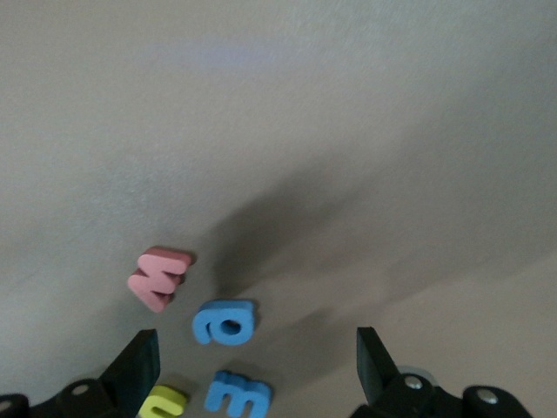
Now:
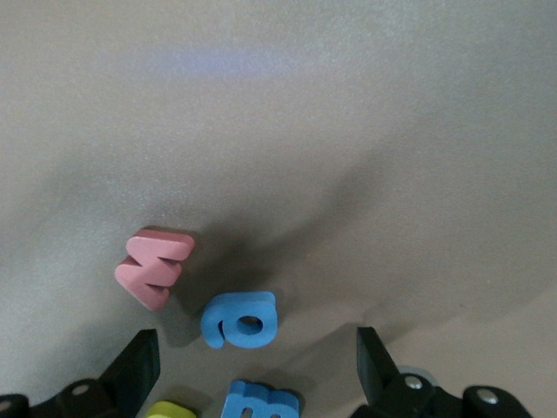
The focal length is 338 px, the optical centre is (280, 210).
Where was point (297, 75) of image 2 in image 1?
[274, 139]
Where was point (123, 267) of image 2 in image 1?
[134, 277]
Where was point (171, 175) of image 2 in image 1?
[175, 208]
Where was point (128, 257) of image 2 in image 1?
[138, 269]
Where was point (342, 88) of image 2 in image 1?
[308, 151]
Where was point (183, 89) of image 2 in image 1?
[187, 145]
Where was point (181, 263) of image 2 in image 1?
[180, 276]
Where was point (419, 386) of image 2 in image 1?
on the gripper
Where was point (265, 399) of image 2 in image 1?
[242, 387]
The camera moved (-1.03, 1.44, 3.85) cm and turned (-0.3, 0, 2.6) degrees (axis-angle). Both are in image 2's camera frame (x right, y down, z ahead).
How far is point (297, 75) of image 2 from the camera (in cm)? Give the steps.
Same point in image 1: (274, 139)
Lens distortion: small
With the camera's turn undone = (274, 139) rotated by (0.3, 0, -2.6) degrees = (271, 137)
Parallax in y = 137 - 75 = 62 px
Pixels from centre = 137 - 210 = -73 px
Depth = (focal length * move down - pixels from centre * move ahead) / parallax = (338 * 1.44 - (-73) * 3.85) / 62 = (486.72 - (-281.05)) / 62 = 767.77 / 62 = 12.4 cm
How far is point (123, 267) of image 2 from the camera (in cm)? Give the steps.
Same point in image 1: (134, 277)
Lens distortion: small
With the camera's turn undone = (134, 277) rotated by (0.3, 0, -2.6) degrees = (137, 282)
Parallax in y = 282 - 267 = 15 px
Pixels from centre = 282 - 210 = 72 px
Depth = (focal length * move down - pixels from centre * move ahead) / parallax = (338 * 1.44 - 72 * 3.85) / 15 = (486.72 - 277.2) / 15 = 209.52 / 15 = 14.0 cm
